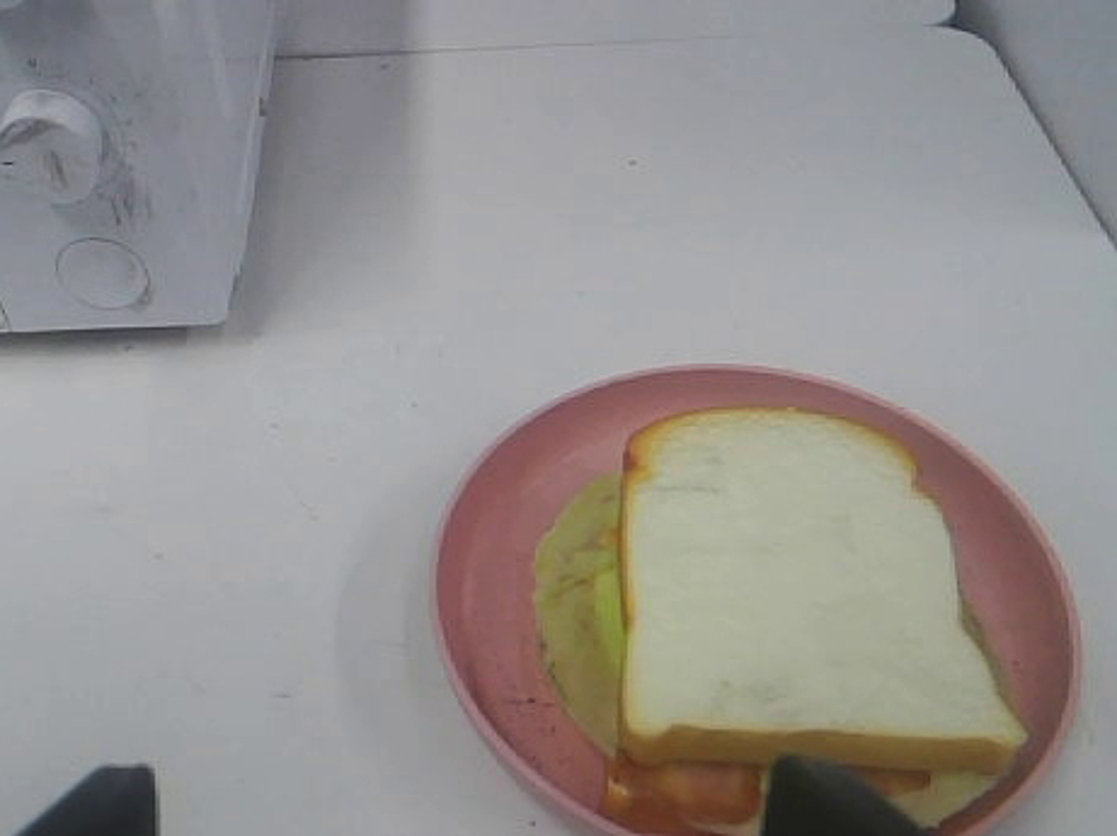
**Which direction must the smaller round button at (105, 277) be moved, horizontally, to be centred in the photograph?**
Right

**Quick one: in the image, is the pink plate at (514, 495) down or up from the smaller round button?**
Down

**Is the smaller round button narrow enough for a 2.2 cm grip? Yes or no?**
No

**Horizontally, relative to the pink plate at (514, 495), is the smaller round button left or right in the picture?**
Left

